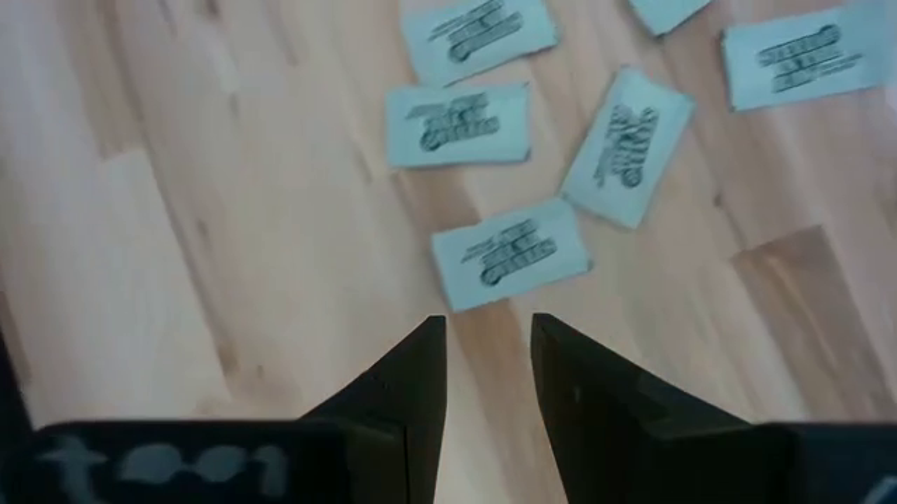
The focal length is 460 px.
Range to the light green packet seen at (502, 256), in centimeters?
around 19.4 cm
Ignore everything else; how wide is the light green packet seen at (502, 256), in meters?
around 0.033 m
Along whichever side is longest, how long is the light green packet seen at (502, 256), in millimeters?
around 61 mm
